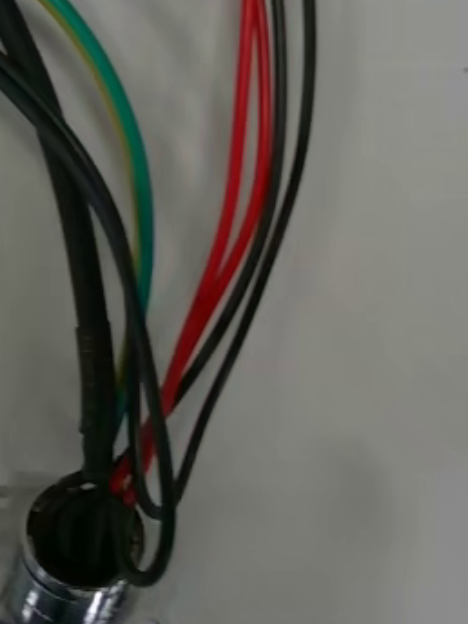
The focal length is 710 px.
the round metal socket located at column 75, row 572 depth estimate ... 13.7 cm
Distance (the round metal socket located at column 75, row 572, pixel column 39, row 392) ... 3.4 cm
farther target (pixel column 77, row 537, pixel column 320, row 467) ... pixel column 320, row 467
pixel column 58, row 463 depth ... 14.8 cm
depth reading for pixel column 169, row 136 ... 12.9 cm
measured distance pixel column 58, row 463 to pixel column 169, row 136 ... 7.0 cm
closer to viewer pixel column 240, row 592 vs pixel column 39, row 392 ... pixel column 39, row 392
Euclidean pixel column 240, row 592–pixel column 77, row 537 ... 4.8 cm
